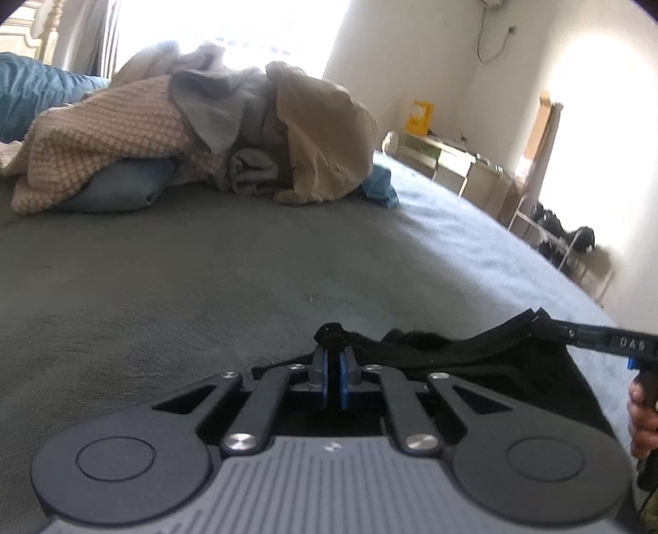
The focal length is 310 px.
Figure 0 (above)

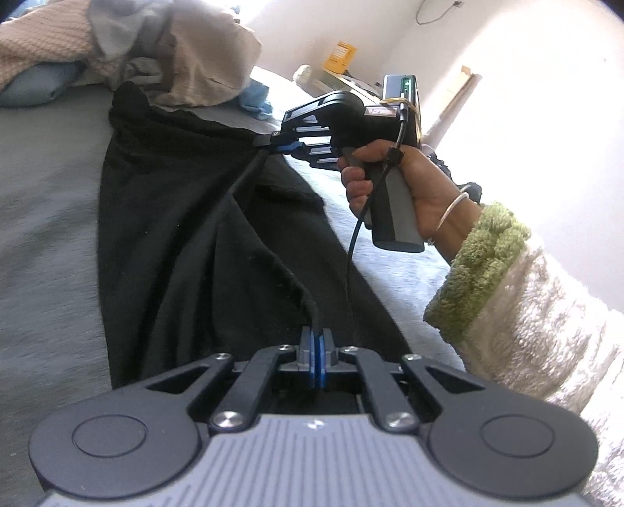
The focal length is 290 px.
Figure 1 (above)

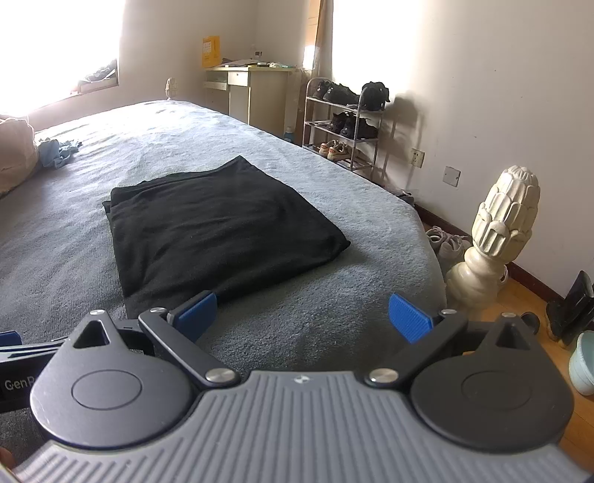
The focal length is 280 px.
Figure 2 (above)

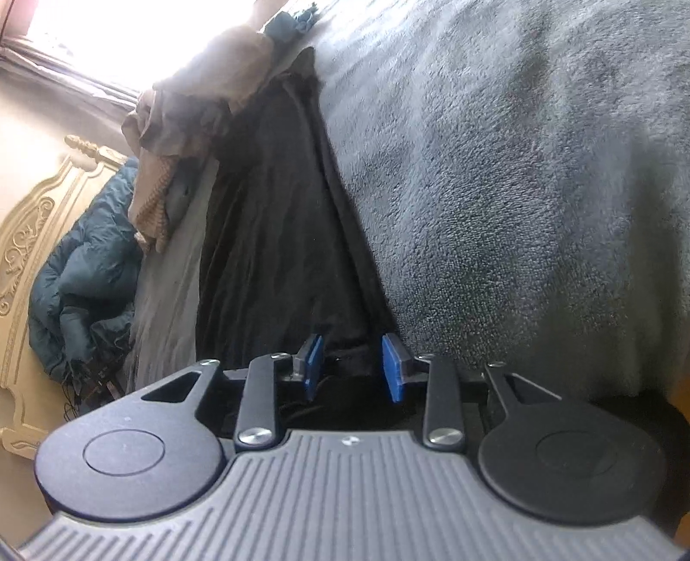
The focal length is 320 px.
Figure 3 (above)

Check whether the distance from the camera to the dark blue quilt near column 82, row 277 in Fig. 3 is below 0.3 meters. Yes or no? no
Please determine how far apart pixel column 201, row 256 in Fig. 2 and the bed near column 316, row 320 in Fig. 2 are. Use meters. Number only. 0.083
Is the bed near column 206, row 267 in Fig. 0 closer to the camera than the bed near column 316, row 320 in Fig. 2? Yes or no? no
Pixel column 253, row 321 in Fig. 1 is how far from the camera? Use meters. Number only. 0.185
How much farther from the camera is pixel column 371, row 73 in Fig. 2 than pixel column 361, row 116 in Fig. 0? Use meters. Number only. 0.967
